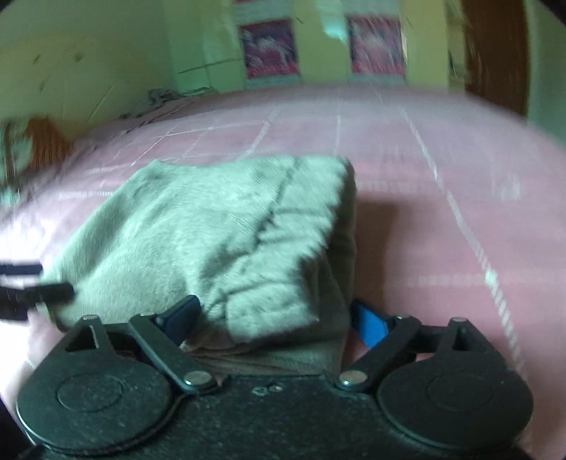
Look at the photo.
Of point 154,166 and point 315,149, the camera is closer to point 154,166.
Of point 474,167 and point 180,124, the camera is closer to point 474,167.
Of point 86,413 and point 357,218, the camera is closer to point 86,413.
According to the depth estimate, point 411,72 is 1.458 m from the camera.
